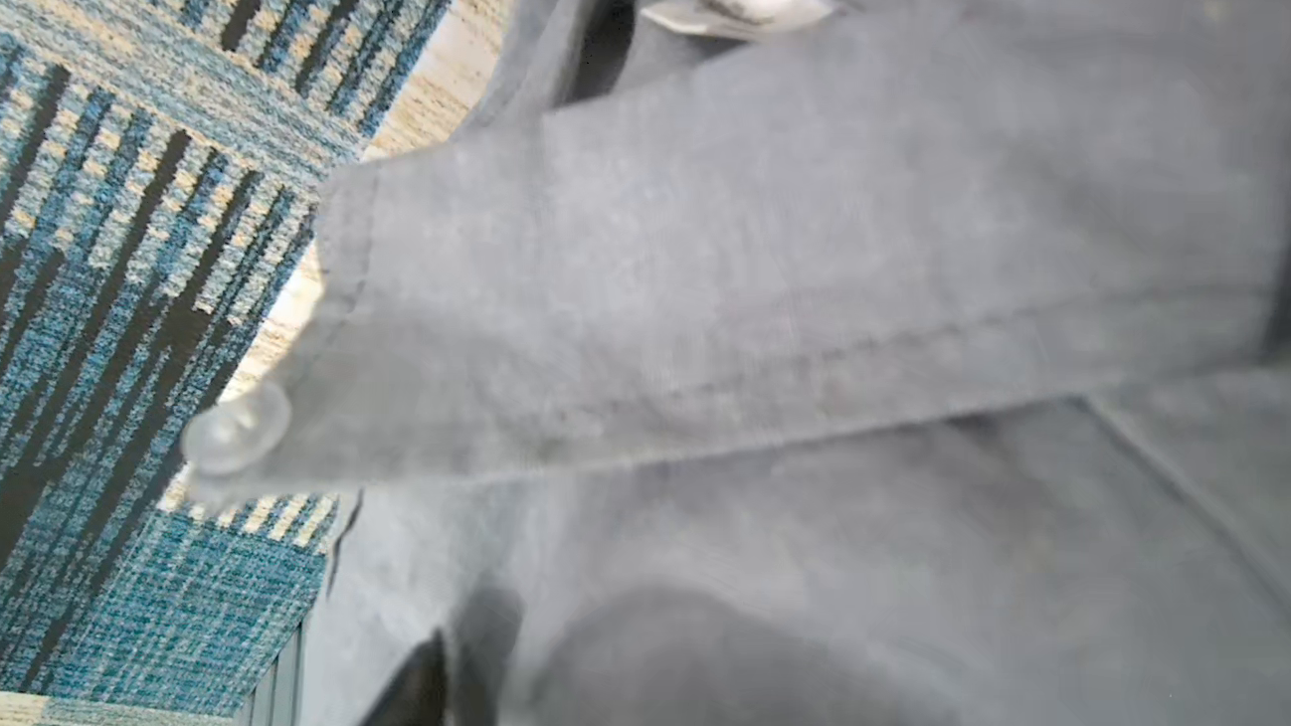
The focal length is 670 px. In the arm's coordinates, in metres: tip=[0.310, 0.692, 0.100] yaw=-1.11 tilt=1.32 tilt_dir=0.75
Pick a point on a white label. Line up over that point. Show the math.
White label: at (754, 5)
Spot straight below the gripper: (593, 685)
Offset right in the image ≈ 0.056 m
Offset up in the image ≈ 0.090 m
Image right, in the arm's axes = (cos(yaw), sin(yaw)) = (cos(-1.11), sin(-1.11)) = (0.445, -0.896)
Image up, in the arm's axes = (-sin(yaw), cos(yaw)) = (0.896, 0.445)
Move = offset right × image right + offset up × image up = 0.056 × (0.445, -0.896) + 0.090 × (0.896, 0.445) = (0.106, -0.010) m
Goal = tip + move = (0.310, 0.692) + (0.106, -0.010) = (0.416, 0.682) m
Distance to move = √(0.106² + (-0.010)²) = 0.106 m
Lined up to begin with (within 0.02 m)? 0.106 ≥ 0.02, so no
